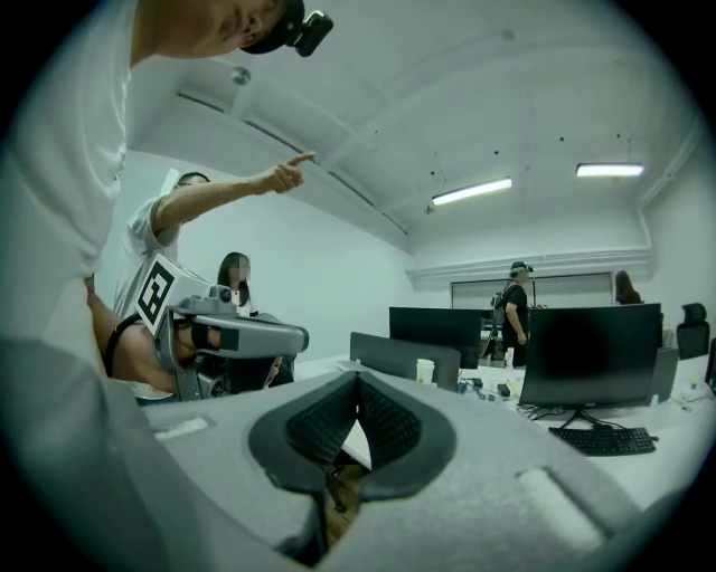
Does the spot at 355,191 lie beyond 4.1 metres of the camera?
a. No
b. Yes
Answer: a
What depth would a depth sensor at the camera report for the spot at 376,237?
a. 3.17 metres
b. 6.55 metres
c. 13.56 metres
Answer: a
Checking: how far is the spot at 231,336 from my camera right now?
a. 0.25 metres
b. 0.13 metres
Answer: b
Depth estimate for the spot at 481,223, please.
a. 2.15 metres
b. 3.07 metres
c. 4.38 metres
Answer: b
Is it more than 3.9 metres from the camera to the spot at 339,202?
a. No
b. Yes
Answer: a
